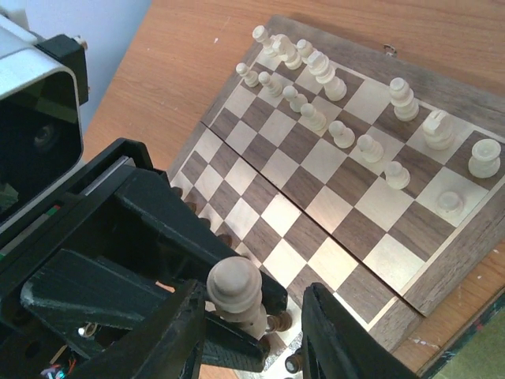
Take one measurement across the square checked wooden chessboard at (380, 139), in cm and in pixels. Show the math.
Real size ≈ 21.3 cm
Edge pixels: (294, 70), (499, 236)
Size in pixels = sqrt((499 - 294)^2 + (236 - 70)^2) = 264 px
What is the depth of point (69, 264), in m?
0.10
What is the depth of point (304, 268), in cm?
24.8
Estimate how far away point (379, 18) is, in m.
0.29
